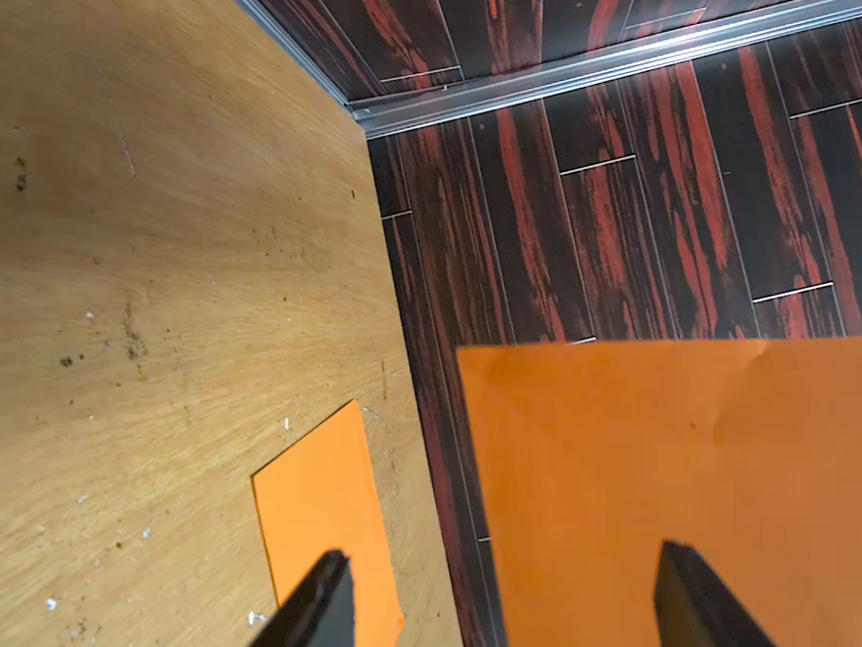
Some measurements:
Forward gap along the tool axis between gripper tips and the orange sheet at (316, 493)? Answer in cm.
21.8 cm.

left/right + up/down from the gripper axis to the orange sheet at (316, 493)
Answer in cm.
13.2 cm to the left, 22.6 cm down.

